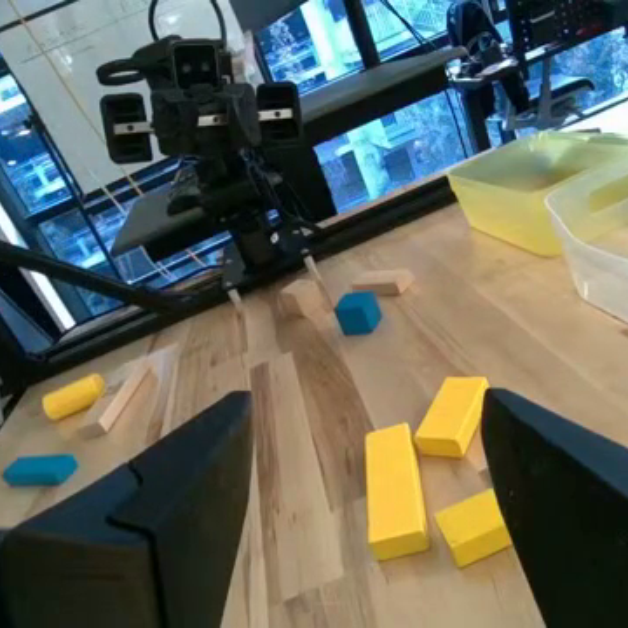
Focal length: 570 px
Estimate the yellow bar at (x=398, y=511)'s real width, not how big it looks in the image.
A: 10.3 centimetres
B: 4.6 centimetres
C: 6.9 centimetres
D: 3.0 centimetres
D
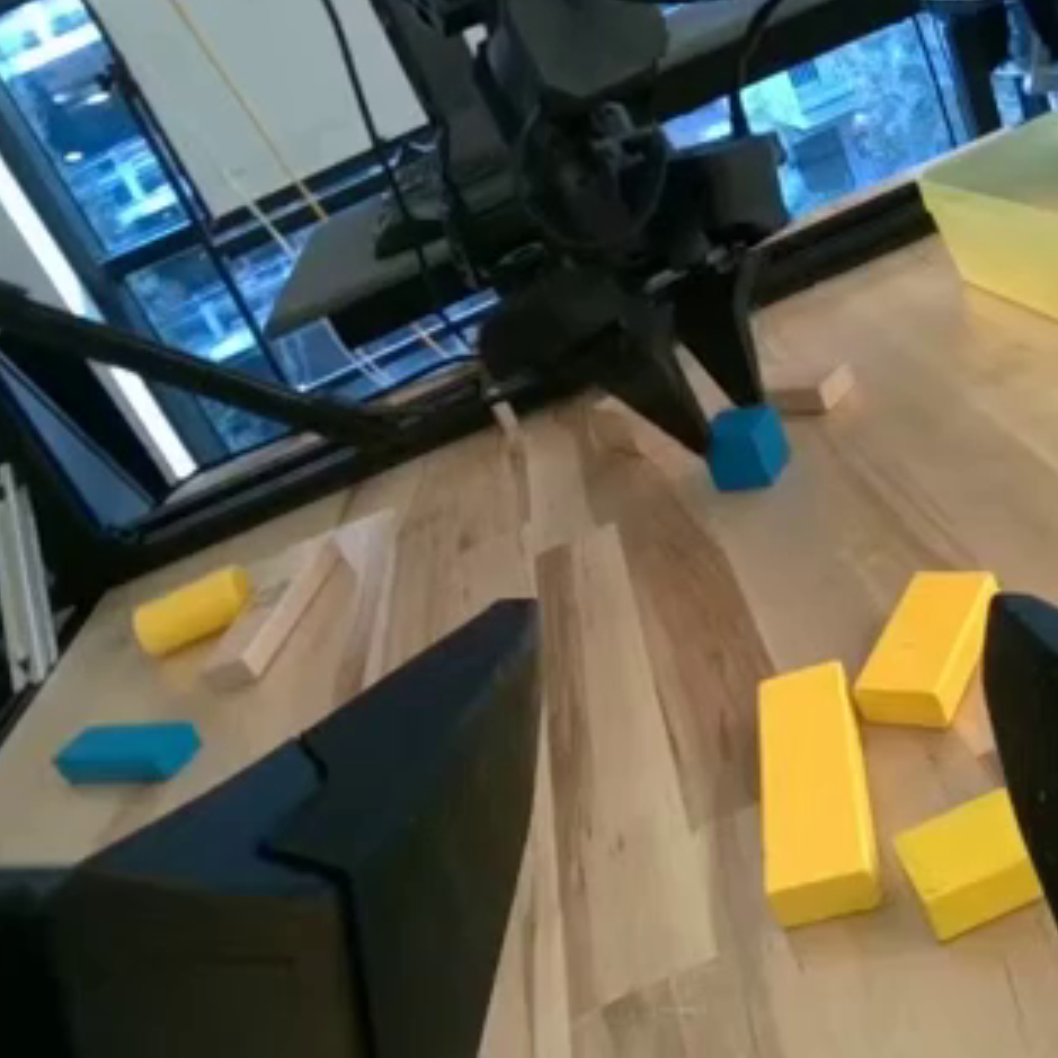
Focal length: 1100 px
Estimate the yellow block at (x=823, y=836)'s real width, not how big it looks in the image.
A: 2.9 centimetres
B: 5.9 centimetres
A
